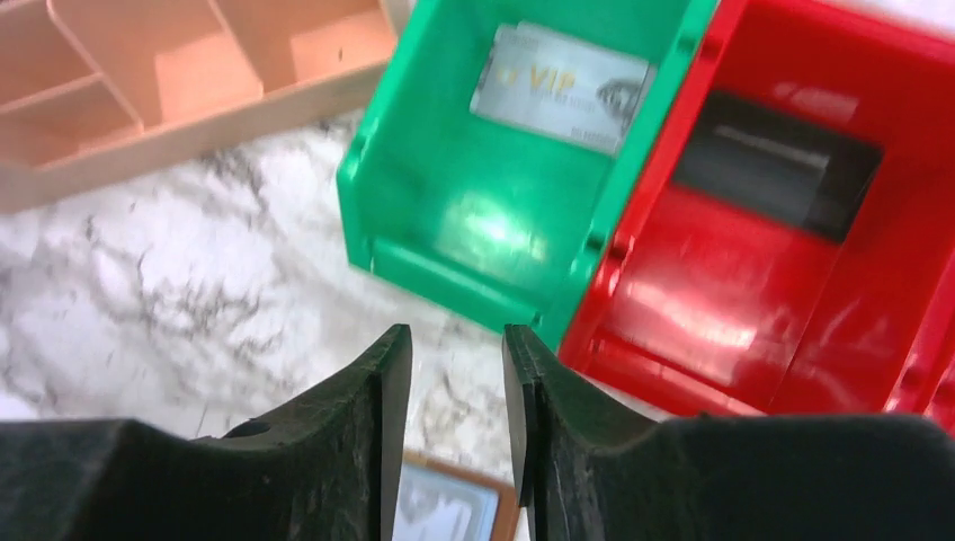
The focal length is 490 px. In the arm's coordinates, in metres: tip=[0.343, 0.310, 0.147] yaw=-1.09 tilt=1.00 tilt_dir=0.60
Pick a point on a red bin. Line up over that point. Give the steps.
Red bin: at (767, 307)
Where the gripper would land: (510, 332)
Offset right in the picture ≈ 0.135 m
Offset up in the picture ≈ 0.012 m
Picture right, in the arm's axes = (cos(yaw), sin(yaw)) = (cos(-1.09), sin(-1.09)) = (0.462, -0.887)
Picture up, in the arm's axes = (-sin(yaw), cos(yaw)) = (0.887, 0.462)
Move = offset right × picture right + offset up × picture up = 0.135 × (0.462, -0.887) + 0.012 × (0.887, 0.462) = (0.073, -0.114) m
Target = tip + move = (0.343, 0.310) + (0.073, -0.114) = (0.416, 0.196) m
Distance to move = √(0.073² + (-0.114)²) = 0.135 m
Lined up already (within 0.02 m)? 0.135 ≥ 0.02, so no
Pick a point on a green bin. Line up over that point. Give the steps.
Green bin: at (482, 203)
Where the gripper would land: (510, 332)
Offset right in the picture ≈ -0.014 m
Offset up in the picture ≈ 0.074 m
Picture right, in the arm's axes = (cos(yaw), sin(yaw)) = (cos(-1.09), sin(-1.09)) = (0.462, -0.887)
Picture up, in the arm's axes = (-sin(yaw), cos(yaw)) = (0.887, 0.462)
Move = offset right × picture right + offset up × picture up = -0.014 × (0.462, -0.887) + 0.074 × (0.887, 0.462) = (0.059, 0.047) m
Target = tip + move = (0.343, 0.310) + (0.059, 0.047) = (0.402, 0.357) m
Distance to move = √(0.059² + 0.047²) = 0.075 m
Lined up already (within 0.02 m)? 0.075 ≥ 0.02, so no
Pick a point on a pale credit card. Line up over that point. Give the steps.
Pale credit card: at (562, 87)
Where the gripper would land: (510, 332)
Offset right in the picture ≈ 0.033 m
Offset up in the picture ≈ 0.137 m
Picture right, in the arm's axes = (cos(yaw), sin(yaw)) = (cos(-1.09), sin(-1.09)) = (0.462, -0.887)
Picture up, in the arm's axes = (-sin(yaw), cos(yaw)) = (0.887, 0.462)
Move = offset right × picture right + offset up × picture up = 0.033 × (0.462, -0.887) + 0.137 × (0.887, 0.462) = (0.137, 0.034) m
Target = tip + move = (0.343, 0.310) + (0.137, 0.034) = (0.480, 0.344) m
Distance to move = √(0.137² + 0.034²) = 0.141 m
Lined up already (within 0.02 m)? 0.141 ≥ 0.02, so no
